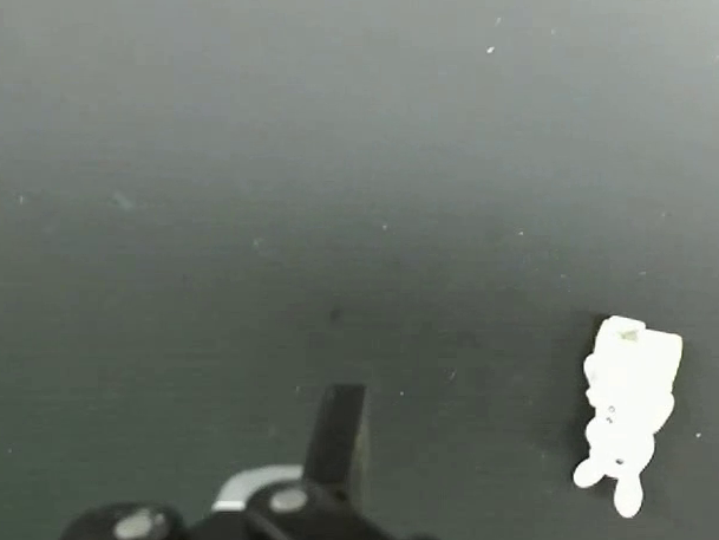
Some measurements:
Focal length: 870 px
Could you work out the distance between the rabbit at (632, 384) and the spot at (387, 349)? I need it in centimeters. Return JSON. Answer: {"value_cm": 12.3}
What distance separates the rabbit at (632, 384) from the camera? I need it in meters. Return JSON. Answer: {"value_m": 0.388}
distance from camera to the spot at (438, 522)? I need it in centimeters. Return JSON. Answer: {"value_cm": 46.2}
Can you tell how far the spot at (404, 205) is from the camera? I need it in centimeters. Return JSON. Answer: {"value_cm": 41.6}
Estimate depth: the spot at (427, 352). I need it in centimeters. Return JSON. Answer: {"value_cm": 43.4}
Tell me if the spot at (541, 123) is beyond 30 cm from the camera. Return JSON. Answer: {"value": true}
